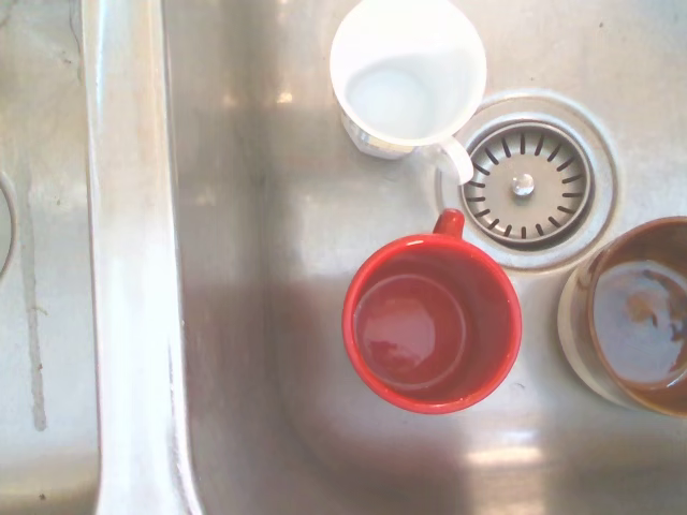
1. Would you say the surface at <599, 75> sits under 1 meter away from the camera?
Yes
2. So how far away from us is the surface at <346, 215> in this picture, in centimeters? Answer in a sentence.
The range from the camera to the surface at <346, 215> is 43.3 centimeters.
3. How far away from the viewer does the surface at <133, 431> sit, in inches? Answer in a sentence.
In this image, the depth of the surface at <133, 431> is roughly 8.8 inches.
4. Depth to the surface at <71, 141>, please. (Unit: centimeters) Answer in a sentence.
The camera is separated from the surface at <71, 141> by 43.4 centimeters.
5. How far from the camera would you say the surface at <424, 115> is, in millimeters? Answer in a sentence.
The surface at <424, 115> is at a depth of 417 millimeters.
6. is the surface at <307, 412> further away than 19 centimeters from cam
Yes
